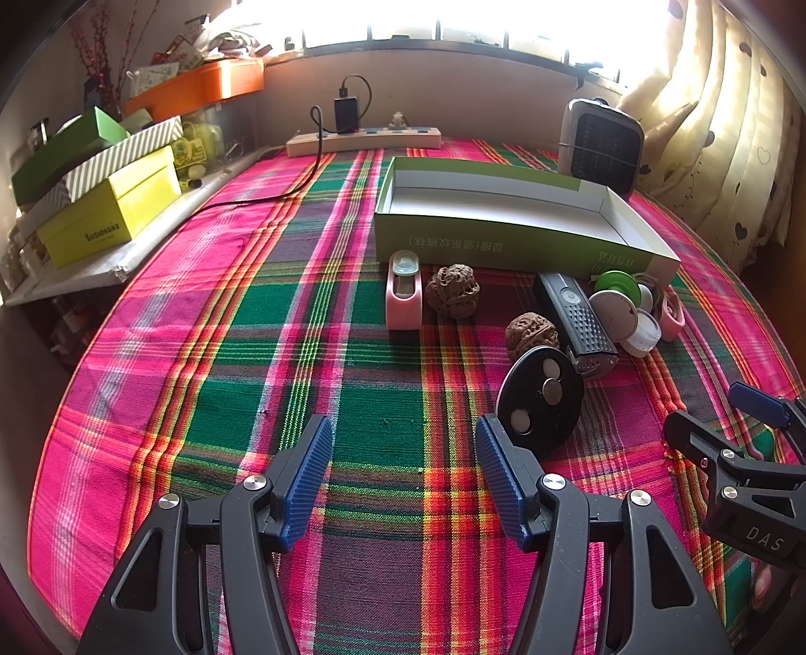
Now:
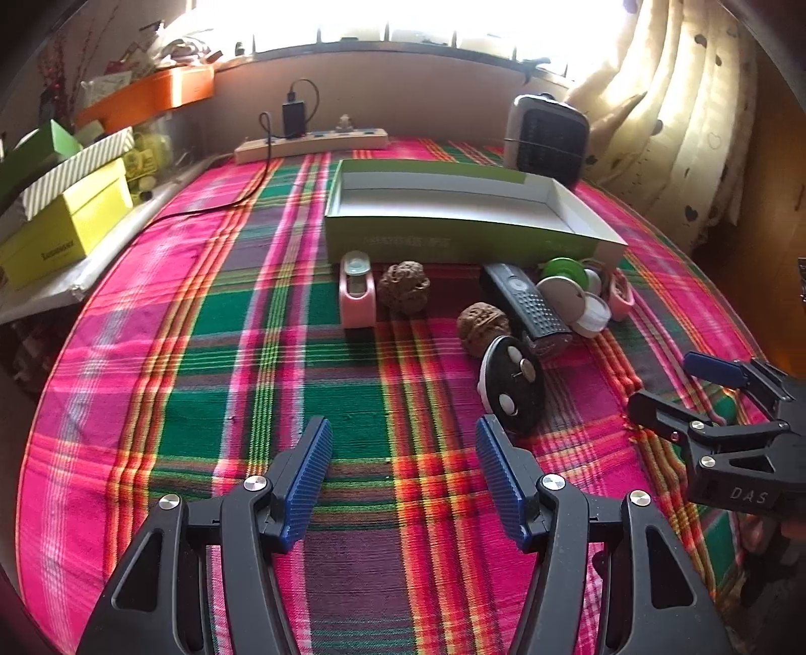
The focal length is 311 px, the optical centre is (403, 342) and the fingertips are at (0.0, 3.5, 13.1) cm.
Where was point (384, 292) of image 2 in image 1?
[432, 295]
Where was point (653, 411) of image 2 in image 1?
[687, 434]
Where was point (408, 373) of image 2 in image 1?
[451, 381]
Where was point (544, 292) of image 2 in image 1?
[596, 307]
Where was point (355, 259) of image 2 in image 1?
[404, 258]
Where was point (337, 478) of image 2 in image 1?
[365, 484]
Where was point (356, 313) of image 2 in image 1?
[401, 315]
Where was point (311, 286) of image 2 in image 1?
[357, 283]
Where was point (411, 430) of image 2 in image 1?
[448, 441]
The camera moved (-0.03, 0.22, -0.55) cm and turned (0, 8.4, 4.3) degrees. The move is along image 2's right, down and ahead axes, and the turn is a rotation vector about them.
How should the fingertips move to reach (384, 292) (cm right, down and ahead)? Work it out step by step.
Same point in image 1: (432, 295)
Lens distortion: small
Corrected for the turn = (432, 295) rotated by (0, -8.4, -4.3) degrees = (383, 295)
Shift in y = 295 - 292 = 3 px, too small to triangulate
Estimated depth ≈ 16.2 cm
Right of the camera = (x - centre x) × depth / focal length = (384 - 403) × 16.2 / 311 = -1.0 cm
Down from the camera = (y - centre y) × depth / focal length = (292 - 342) × 16.2 / 311 = -2.6 cm
Offset = (right, down, depth) - fingertips = (-1.0, -2.6, 16.2) - (0.0, 3.5, 13.1) = (-1.0, -6.1, 3.1) cm
Between the fingers? no
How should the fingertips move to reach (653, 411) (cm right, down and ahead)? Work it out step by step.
Same point in image 1: (687, 434)
Lens distortion: too large to triangulate
Estimated depth ≈ 11.8 cm
Right of the camera ≈ 12.8 cm
Down from the camera ≈ 3.6 cm
Offset = (right, down, depth) - fingertips = (12.8, 3.6, 11.8) - (0.0, 3.5, 13.1) = (12.8, 0.1, -1.3) cm
Between the fingers? no
